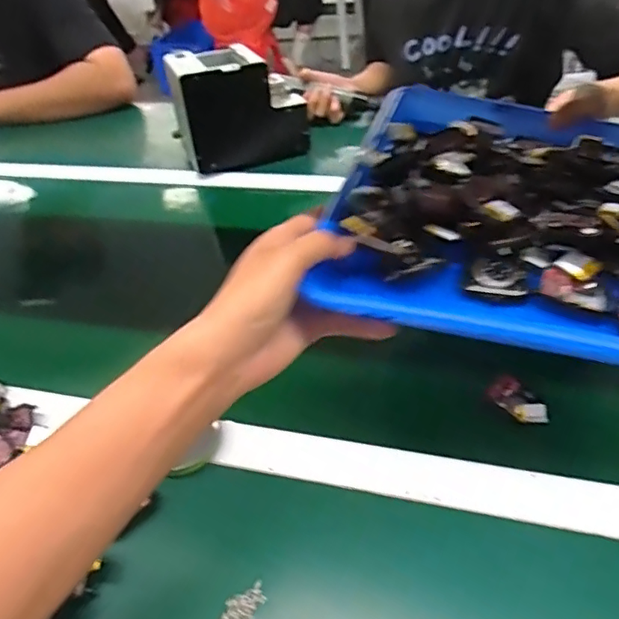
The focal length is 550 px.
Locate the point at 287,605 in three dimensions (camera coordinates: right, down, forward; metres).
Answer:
(-0.014, 0.188, 0.350)

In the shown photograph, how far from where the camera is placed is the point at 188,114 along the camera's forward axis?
2.511 ft

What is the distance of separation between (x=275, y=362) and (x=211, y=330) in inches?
1.93

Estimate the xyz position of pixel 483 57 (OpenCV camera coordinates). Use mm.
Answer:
(284, -411, 903)

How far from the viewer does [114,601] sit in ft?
1.21

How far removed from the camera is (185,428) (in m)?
0.30

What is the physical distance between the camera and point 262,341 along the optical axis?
319 millimetres

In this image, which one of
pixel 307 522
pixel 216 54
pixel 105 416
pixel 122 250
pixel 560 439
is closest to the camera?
pixel 105 416

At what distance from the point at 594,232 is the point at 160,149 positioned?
1058 mm

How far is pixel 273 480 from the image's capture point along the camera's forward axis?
419 millimetres

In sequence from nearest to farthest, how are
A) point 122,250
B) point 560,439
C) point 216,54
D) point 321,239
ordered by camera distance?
point 321,239, point 560,439, point 216,54, point 122,250

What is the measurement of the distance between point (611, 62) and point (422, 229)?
2.073 feet

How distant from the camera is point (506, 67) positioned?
89.6 cm

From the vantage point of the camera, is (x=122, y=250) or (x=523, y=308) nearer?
(x=523, y=308)

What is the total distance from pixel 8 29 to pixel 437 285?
1.27 m

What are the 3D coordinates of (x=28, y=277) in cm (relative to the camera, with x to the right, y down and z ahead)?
(-74.0, -8.3, 148.3)

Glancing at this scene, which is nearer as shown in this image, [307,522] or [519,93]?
[307,522]

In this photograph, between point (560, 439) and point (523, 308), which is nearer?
point (523, 308)

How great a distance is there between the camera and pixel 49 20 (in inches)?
43.17

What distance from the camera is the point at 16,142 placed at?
1.21m

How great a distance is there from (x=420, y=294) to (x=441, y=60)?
0.73m

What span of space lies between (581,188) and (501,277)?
14.5 centimetres

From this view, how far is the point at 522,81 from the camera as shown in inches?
35.36
